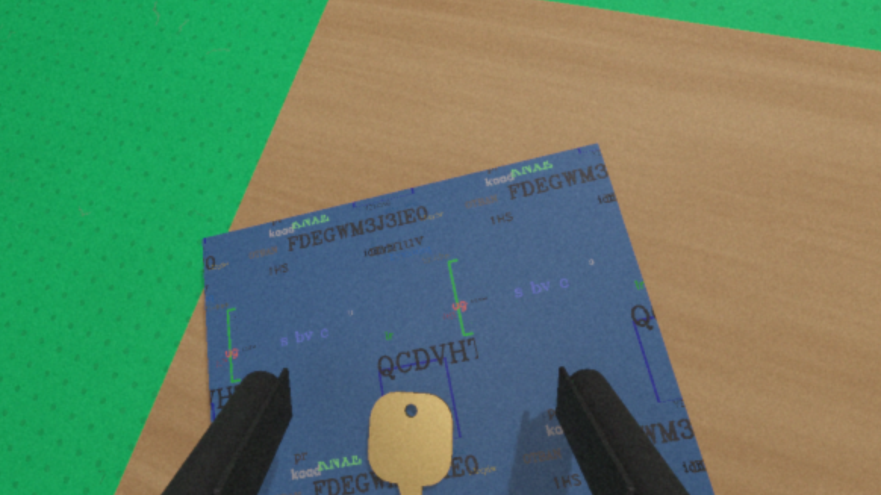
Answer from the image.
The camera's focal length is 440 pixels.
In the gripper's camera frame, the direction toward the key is down.
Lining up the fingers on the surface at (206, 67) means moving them 9.9 cm to the left and 9.3 cm up.
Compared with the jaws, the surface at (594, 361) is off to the right.
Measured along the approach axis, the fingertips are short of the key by 0.9 cm.
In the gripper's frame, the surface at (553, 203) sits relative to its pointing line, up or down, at 4.3 cm up.
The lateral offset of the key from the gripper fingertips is 0.4 cm to the left.
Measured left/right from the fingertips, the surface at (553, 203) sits 4.2 cm to the right.
